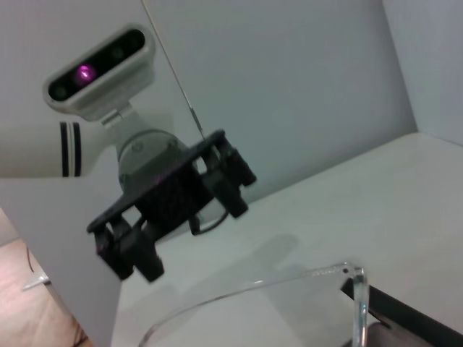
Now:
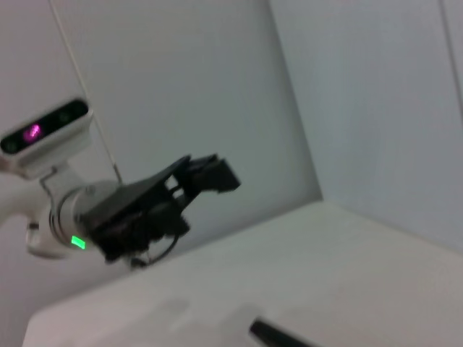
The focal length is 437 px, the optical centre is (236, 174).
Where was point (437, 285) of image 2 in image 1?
out of view
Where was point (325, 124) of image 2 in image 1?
[426, 42]
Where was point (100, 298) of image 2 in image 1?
[191, 238]
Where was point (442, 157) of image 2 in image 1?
out of view
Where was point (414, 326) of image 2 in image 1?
out of view
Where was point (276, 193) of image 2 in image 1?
[367, 125]
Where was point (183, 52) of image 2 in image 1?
out of view
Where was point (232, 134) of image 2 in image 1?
[316, 62]
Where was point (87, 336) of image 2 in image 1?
[182, 275]
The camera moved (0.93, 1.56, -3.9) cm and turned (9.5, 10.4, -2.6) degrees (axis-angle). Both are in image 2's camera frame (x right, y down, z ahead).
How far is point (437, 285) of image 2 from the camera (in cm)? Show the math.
Match in image 1: out of view, so can't triangulate
Depth by eye ~ 52.9 cm
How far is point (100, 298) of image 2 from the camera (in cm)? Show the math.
Match in image 1: (191, 238)
Lens distortion: small
Without the rotation = (191, 238) rotated by (-9.5, -10.4, 2.6) degrees = (100, 315)
Disparity in y = 315 - 298 = 17 px
Pixels from centre = 315 - 174 = 141 px
Depth = (focal length * move down - pixels from centre * move ahead) / disparity = (437 * 1.56 - 141 * (-3.9)) / 17 = (681.72 - (-549.9)) / 17 = 1231.62 / 17 = 72.4 cm
